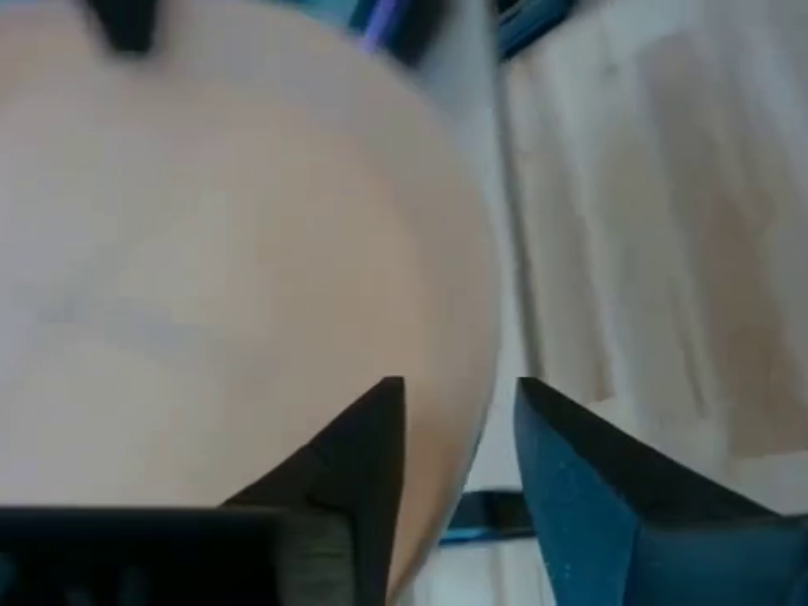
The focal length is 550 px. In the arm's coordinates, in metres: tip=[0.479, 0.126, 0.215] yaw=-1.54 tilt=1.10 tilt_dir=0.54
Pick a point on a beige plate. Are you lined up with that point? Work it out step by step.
Beige plate: at (184, 249)
Going straight down, the gripper lands at: (777, 528)
Error right in the picture ≈ -0.063 m
Error up in the picture ≈ 0.049 m
Picture right, in the arm's axes = (cos(yaw), sin(yaw)) = (cos(-1.54), sin(-1.54)) = (0.031, -1.000)
Picture up, in the arm's axes = (-sin(yaw), cos(yaw)) = (1.000, 0.031)
Move = error right × picture right + error up × picture up = -0.063 × (0.031, -1.000) + 0.049 × (1.000, 0.031) = (0.047, 0.065) m
Target = tip + move = (0.479, 0.126) + (0.047, 0.065) = (0.526, 0.191) m
Length of the move = √(0.047² + 0.065²) = 0.080 m
Lined up (within 0.02 m)? 0.080 ≥ 0.02, so no
